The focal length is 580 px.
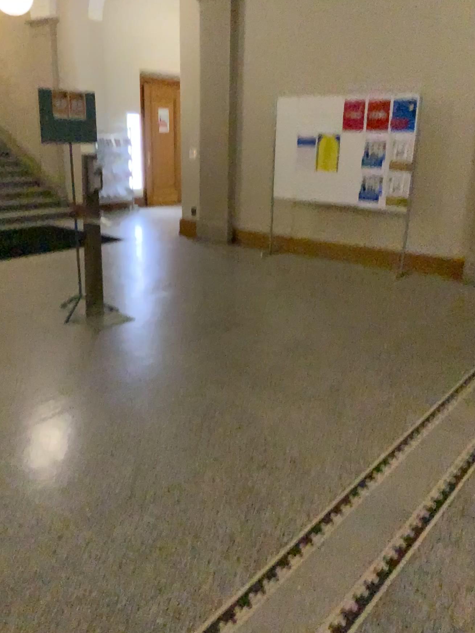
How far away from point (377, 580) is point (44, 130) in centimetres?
399

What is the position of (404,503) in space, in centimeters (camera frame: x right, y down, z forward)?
(74, 83, 259)

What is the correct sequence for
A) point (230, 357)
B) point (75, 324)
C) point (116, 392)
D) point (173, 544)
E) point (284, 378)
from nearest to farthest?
point (173, 544) < point (116, 392) < point (284, 378) < point (230, 357) < point (75, 324)

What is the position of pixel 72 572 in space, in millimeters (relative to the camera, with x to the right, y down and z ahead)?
(-599, 928, 2137)

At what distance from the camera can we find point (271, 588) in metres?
2.08

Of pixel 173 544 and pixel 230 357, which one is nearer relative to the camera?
pixel 173 544

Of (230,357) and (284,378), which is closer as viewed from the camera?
(284,378)

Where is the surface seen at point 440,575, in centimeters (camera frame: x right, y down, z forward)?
(76, 96, 218)

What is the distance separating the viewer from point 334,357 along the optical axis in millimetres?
4311

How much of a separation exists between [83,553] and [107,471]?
565 millimetres

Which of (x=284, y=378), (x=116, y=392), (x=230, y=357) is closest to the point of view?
(x=116, y=392)

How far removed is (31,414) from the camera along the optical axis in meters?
3.32

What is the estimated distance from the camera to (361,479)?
9.11ft

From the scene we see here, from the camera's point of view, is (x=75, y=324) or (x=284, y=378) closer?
(x=284, y=378)

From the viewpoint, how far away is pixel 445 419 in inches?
132

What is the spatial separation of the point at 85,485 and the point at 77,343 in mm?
1933

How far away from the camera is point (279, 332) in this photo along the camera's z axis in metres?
4.79

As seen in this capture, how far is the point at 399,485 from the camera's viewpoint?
2.73 meters

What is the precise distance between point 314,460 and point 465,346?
87.8 inches

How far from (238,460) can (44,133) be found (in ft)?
10.2

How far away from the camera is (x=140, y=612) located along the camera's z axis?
1963mm

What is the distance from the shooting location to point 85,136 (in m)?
4.68

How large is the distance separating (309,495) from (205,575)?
0.68 meters
